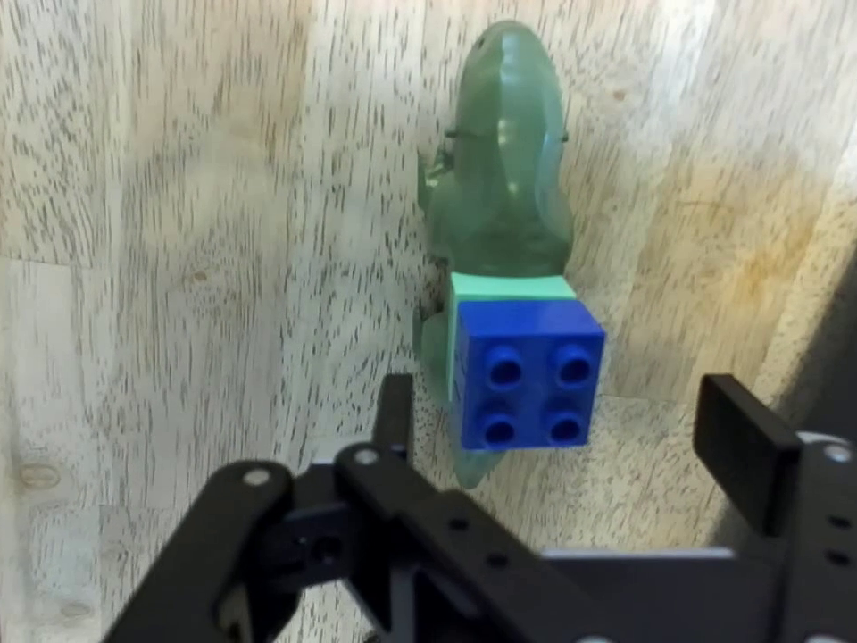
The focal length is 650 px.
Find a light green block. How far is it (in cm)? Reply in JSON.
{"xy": [471, 288], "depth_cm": 17.3}
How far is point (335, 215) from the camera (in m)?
0.226
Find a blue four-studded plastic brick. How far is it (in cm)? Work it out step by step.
Position in the image: (530, 342)
Endpoints: (528, 301), (528, 447)
Apparent size = 447 - 301 = 146 px
Real size: about 3.6 cm
Depth = focal length * real size / apparent size = 650 * 3.6 / 146 = 16.0 cm
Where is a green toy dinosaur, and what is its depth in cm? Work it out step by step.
Position in the image: (491, 199)
Endpoints: (425, 212), (571, 215)
Apparent size = sqrt((571 - 425)^2 + (215 - 212)^2) = 146 px
Real size: about 4.3 cm
Depth = focal length * real size / apparent size = 650 * 4.3 / 146 = 19.1 cm
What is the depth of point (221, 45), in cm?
20.2
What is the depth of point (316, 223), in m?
0.226
